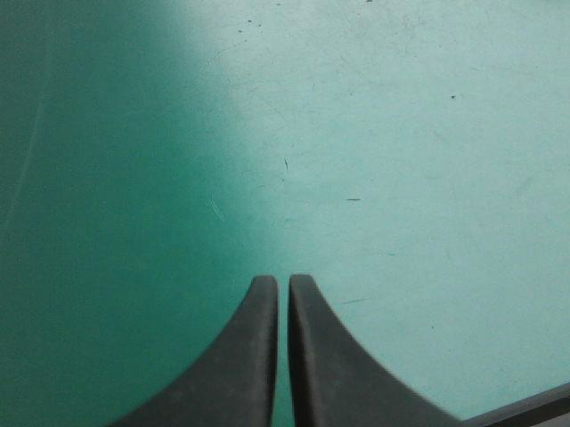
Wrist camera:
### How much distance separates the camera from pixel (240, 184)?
around 0.289m

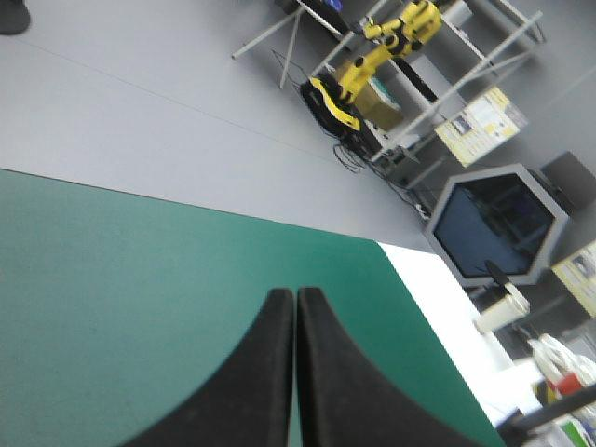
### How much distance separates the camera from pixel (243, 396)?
around 0.071m

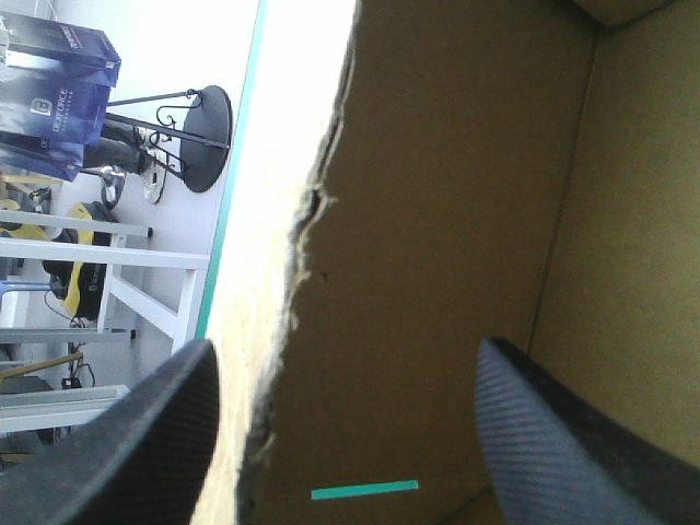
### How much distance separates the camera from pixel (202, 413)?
around 0.108m

